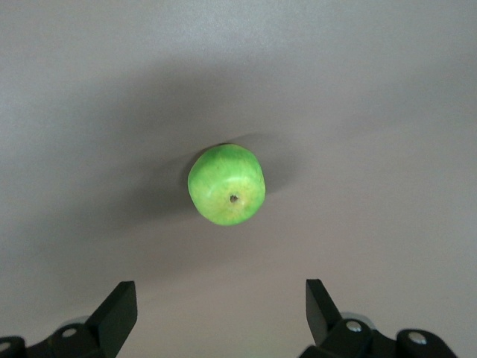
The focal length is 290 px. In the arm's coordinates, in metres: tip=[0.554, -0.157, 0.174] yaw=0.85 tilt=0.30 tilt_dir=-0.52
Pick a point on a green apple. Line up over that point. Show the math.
Green apple: pixel (227, 185)
Spot straight below the gripper: (219, 194)
Offset right in the picture ≈ 0.008 m
Offset up in the picture ≈ 0.008 m
Picture right, in the arm's axes = (cos(yaw), sin(yaw)) = (cos(0.85), sin(0.85)) = (0.660, 0.751)
Picture up, in the arm's axes = (-sin(yaw), cos(yaw)) = (-0.751, 0.660)
Move = offset right · picture right + offset up · picture up = 0.008 · (0.660, 0.751) + 0.008 · (-0.751, 0.660) = (-0.001, 0.011) m
Goal = tip + move = (0.554, -0.157) + (-0.001, 0.011) = (0.553, -0.146) m
Distance to move = √((-0.001)² + 0.011²) = 0.011 m
Lined up already (within 0.02 m)? 0.011 < 0.02, so yes
